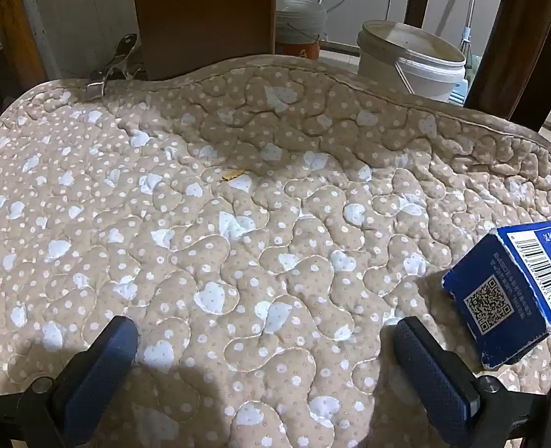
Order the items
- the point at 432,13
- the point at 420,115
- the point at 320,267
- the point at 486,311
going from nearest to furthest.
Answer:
the point at 486,311 → the point at 320,267 → the point at 420,115 → the point at 432,13

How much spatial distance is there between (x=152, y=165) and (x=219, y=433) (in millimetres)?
143

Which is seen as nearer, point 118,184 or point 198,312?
point 198,312

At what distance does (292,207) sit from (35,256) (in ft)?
0.452

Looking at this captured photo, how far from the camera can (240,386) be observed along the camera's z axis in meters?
0.094

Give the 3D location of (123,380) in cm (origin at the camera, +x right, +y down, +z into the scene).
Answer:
(-5.6, 5.8, 9.0)

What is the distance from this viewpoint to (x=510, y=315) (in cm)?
8.2

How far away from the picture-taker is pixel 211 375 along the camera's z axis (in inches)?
3.77

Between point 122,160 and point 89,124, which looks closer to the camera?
point 122,160

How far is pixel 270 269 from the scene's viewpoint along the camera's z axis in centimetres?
12.6

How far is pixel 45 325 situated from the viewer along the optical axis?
0.326 ft

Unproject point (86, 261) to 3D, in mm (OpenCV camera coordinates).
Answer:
(-89, 17, 121)

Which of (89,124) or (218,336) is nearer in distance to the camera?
(218,336)

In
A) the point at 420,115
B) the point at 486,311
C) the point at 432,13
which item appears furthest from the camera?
the point at 432,13

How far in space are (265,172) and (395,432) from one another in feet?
0.453

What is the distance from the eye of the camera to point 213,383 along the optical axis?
0.094m

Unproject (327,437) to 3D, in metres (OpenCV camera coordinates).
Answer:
(0.018, 0.071, 0.082)

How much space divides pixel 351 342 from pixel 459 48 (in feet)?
4.221

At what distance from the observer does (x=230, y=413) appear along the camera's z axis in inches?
3.44

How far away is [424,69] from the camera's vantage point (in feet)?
1.814

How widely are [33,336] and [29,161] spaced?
0.141m

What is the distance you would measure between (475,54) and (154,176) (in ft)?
4.862

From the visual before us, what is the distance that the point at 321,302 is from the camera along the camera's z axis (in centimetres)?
11.6
